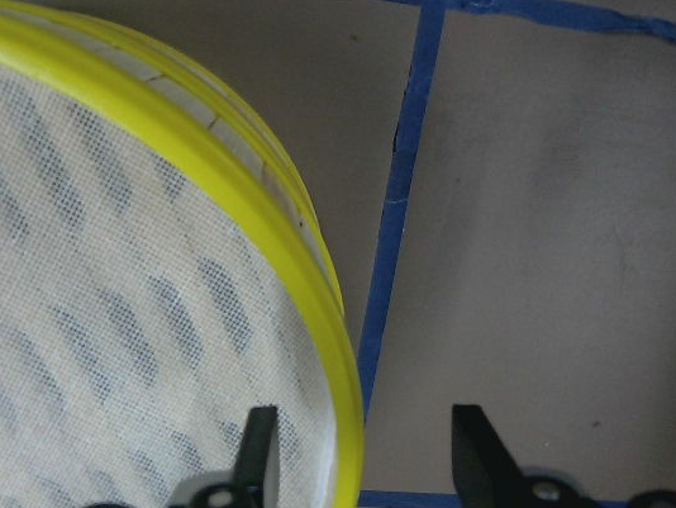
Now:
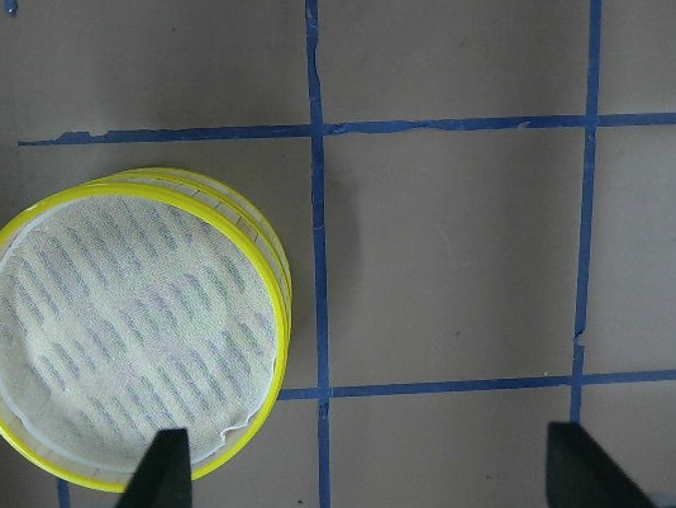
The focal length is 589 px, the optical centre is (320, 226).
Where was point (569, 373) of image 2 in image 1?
out of view
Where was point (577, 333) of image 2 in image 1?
out of view
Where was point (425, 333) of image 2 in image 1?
[542, 419]
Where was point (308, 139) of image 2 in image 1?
[414, 12]
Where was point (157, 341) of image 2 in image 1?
[7, 437]
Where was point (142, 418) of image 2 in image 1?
out of view
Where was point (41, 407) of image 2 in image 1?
out of view
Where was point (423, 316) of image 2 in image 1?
[546, 389]
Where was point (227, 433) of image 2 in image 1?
out of view
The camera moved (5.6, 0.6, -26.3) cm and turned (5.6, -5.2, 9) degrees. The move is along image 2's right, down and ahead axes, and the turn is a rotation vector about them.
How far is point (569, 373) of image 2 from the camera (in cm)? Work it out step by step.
In image 1: out of view, so can't triangulate
Estimated depth ~ 54.7 cm
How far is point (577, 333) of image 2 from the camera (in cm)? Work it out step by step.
In image 1: out of view, so can't triangulate
Estimated depth ~ 54.0 cm
